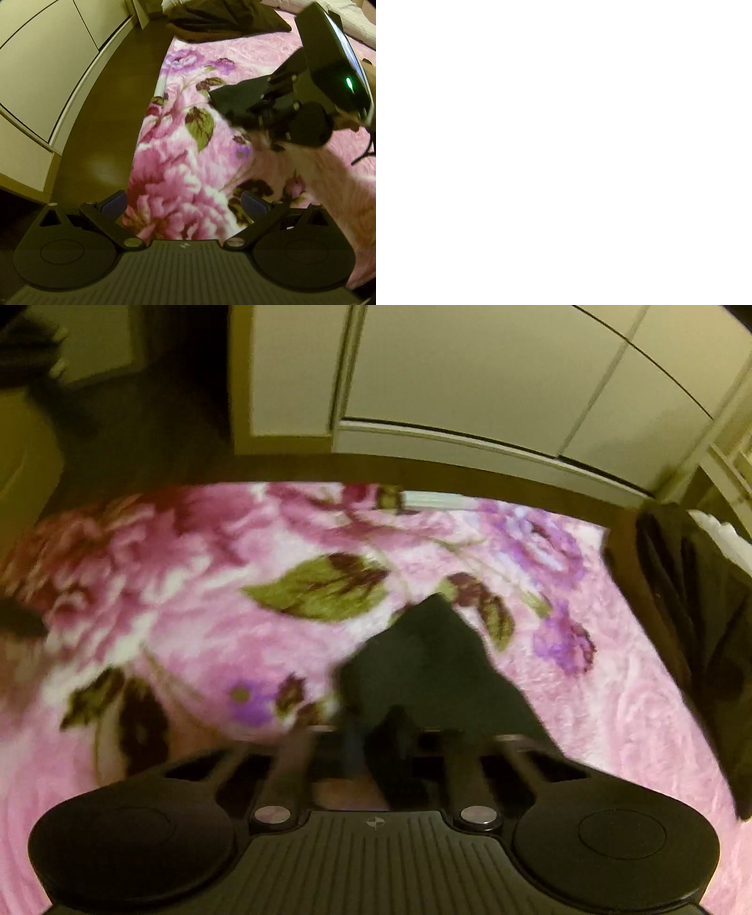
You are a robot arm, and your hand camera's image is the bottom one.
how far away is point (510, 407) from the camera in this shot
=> The depth is 919 millimeters.
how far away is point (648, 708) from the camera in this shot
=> The depth is 186 millimeters.
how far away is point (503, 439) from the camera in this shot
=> The depth is 1039 millimeters.
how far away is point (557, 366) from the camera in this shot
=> The depth is 752 millimeters.
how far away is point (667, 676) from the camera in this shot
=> The depth is 204 millimeters.
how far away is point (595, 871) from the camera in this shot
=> The depth is 37 millimeters.
